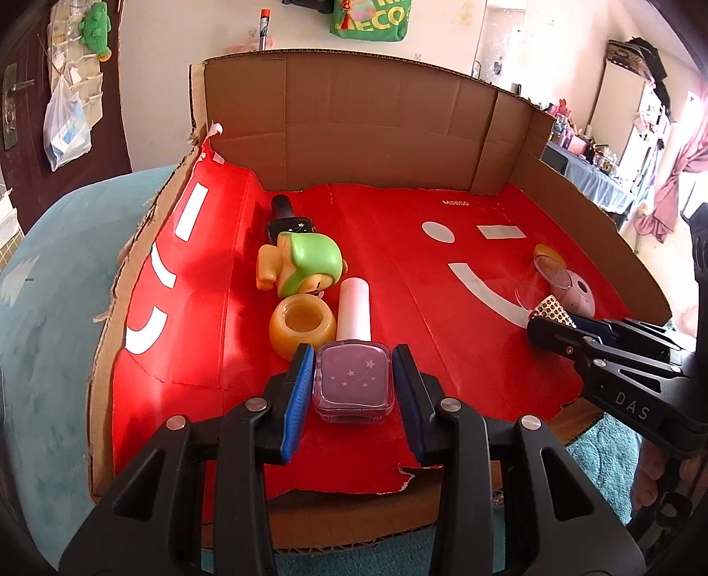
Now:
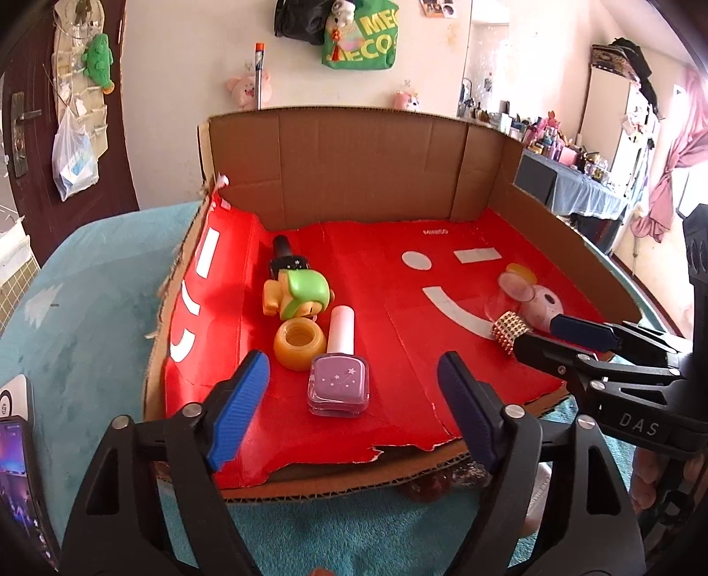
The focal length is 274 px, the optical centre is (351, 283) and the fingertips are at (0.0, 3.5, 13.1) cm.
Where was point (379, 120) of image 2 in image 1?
[402, 73]
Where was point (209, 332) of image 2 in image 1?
[187, 311]
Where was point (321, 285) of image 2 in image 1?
[332, 252]
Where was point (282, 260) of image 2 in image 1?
[283, 222]
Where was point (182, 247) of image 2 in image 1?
[156, 199]
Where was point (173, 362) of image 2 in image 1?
[129, 354]
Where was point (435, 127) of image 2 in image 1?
[462, 88]
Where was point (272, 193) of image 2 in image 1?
[273, 148]
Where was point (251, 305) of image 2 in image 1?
[241, 277]
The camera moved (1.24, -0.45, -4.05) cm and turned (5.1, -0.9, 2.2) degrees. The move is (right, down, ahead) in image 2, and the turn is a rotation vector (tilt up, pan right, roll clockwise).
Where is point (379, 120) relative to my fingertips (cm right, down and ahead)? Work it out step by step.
In image 1: (402, 73)
Lens distortion: too large to triangulate
Depth ≈ 24.1 cm
Right of the camera ≈ 2.8 cm
Down from the camera ≈ -16.4 cm
Offset = (right, down, depth) - fingertips = (2.8, -16.4, 24.1) - (0.0, 3.5, 13.1) = (2.8, -19.9, 11.0) cm
Between the fingers? no
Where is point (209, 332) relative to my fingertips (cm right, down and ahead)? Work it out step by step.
In image 1: (187, 311)
Lens distortion: too large to triangulate
Depth ≈ 15.6 cm
Right of the camera ≈ -9.0 cm
Down from the camera ≈ 3.2 cm
Offset = (right, down, depth) - fingertips = (-9.0, 3.2, 15.6) - (0.0, 3.5, 13.1) = (-9.0, -0.3, 2.5) cm
Between the fingers? no
